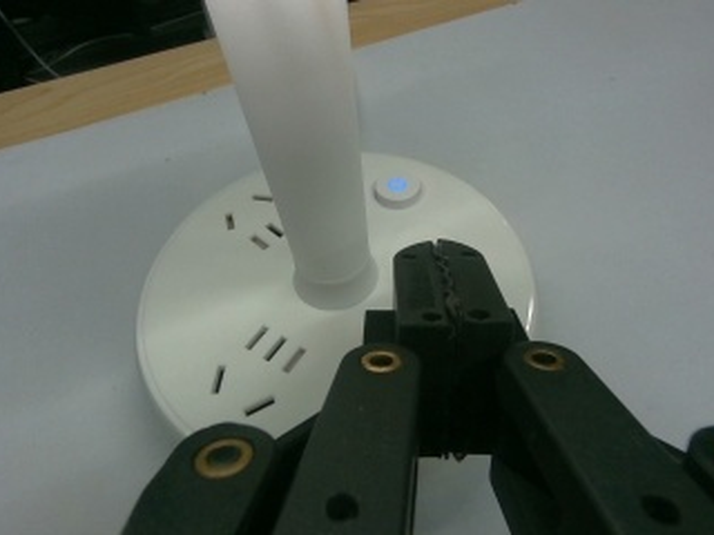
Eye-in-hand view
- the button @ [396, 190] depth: 16.0 centimetres.
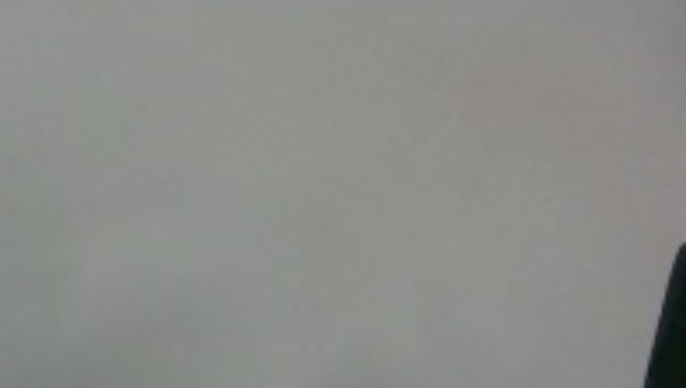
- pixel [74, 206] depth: 20.6 centimetres.
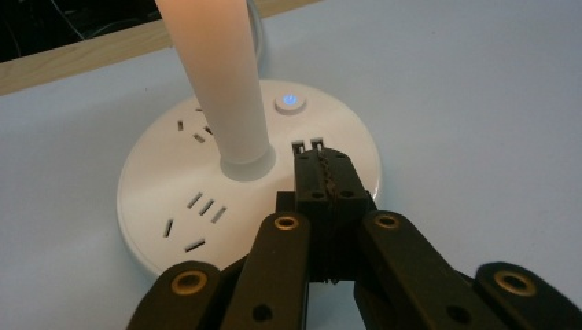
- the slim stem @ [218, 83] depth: 8.9 centimetres.
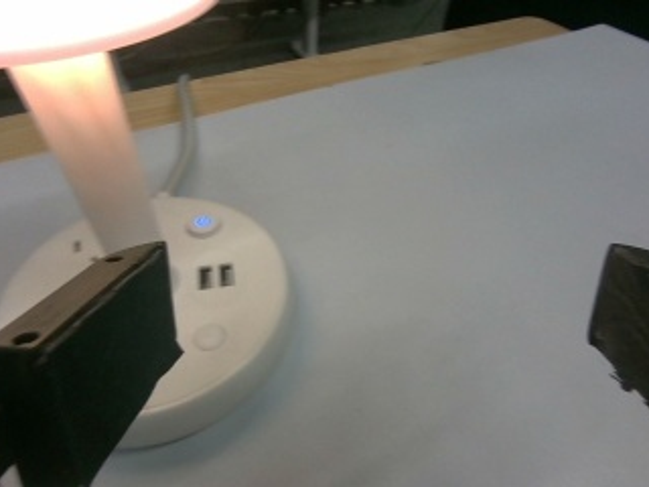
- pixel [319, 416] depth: 18.2 centimetres.
